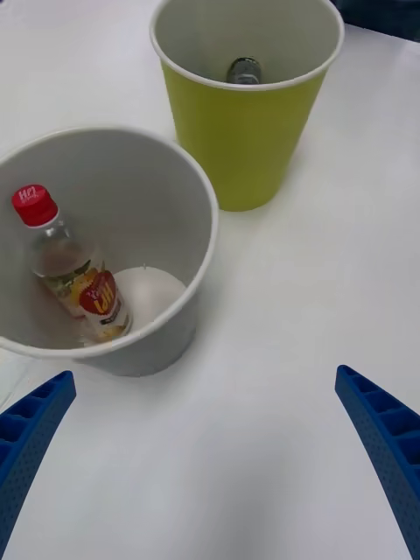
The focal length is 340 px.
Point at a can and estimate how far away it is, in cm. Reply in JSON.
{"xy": [244, 71], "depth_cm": 44.0}
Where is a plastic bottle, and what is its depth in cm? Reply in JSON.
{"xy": [75, 272], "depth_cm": 31.6}
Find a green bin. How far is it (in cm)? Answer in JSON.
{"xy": [249, 143], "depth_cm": 39.8}
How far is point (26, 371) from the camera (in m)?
0.435
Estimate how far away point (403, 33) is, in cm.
69.5
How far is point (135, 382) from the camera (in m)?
0.429
